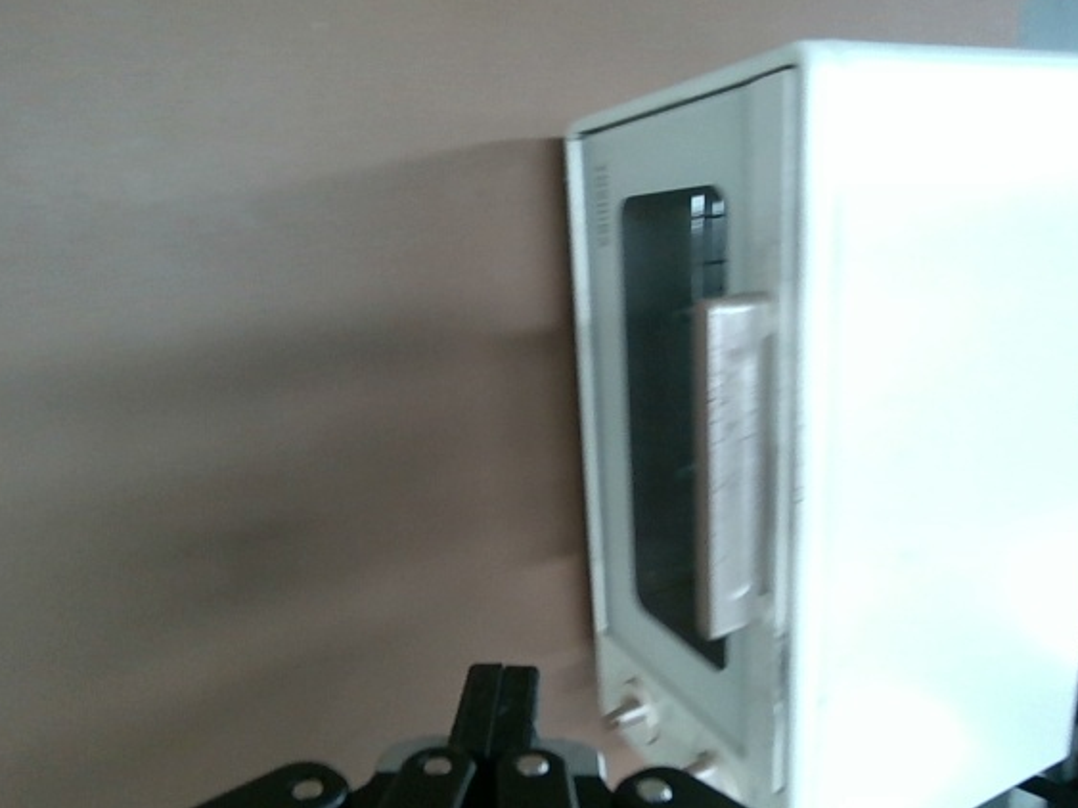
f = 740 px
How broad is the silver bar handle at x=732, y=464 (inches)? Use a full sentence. The width across the silver bar handle at x=732, y=464 works out to 1 in.
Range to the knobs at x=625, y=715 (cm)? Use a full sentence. Along the camera's viewing axis, the knobs at x=625, y=715 is 42 cm out.
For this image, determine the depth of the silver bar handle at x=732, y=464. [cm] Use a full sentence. From where the picture was taken, the silver bar handle at x=732, y=464 is about 28 cm away.
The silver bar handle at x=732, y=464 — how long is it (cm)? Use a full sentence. Judging from the image, the silver bar handle at x=732, y=464 is about 13 cm long.
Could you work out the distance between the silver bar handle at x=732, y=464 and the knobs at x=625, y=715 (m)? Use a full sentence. The silver bar handle at x=732, y=464 and the knobs at x=625, y=715 are 0.20 m apart.
